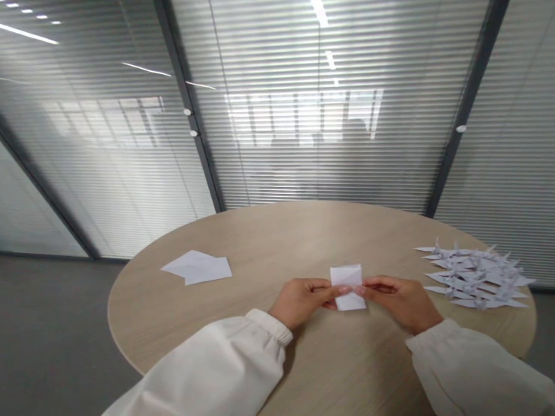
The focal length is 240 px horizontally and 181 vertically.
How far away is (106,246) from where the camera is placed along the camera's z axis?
201.3 cm

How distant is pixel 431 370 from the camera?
0.207 m

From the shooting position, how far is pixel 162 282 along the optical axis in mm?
472

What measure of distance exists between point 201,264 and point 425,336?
1.470ft

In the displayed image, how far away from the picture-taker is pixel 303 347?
290 mm

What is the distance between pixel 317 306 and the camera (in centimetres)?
28.9

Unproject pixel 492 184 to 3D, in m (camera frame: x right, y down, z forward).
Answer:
(0.950, -0.143, 0.978)

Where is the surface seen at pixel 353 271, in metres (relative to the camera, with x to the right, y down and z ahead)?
(0.105, 0.116, 0.310)

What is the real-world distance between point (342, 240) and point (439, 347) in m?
0.399

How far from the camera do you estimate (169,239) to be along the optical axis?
68.5 cm

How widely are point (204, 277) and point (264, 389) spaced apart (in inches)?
11.84

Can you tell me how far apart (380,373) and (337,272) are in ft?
0.538

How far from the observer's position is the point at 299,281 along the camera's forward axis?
31.8 cm

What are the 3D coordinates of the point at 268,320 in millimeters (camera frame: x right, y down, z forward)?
(-11, 180, 269)

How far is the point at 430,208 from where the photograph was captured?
109.8cm

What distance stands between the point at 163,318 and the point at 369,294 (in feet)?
1.054

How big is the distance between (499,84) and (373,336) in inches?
47.03

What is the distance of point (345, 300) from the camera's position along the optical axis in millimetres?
311

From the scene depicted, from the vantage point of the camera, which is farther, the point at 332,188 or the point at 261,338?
the point at 332,188
